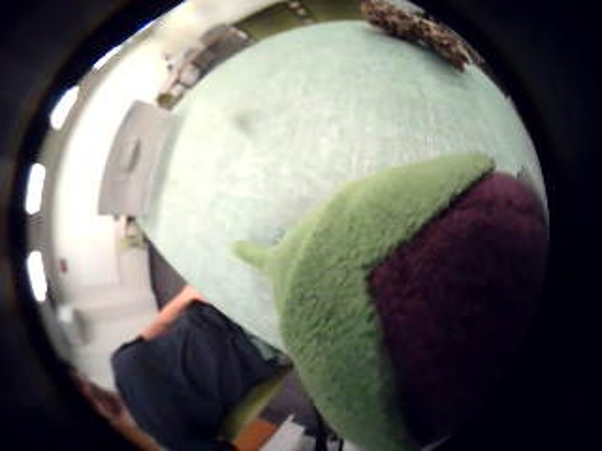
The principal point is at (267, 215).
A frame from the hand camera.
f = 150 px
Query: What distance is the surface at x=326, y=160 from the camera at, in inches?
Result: 3.2 in.
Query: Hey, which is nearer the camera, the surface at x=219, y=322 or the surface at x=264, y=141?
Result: The surface at x=264, y=141.
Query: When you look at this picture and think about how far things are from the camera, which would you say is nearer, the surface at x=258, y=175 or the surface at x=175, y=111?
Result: The surface at x=258, y=175.
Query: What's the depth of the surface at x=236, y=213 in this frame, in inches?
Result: 4.8 in.
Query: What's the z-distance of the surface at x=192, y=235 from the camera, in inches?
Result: 6.3 in.
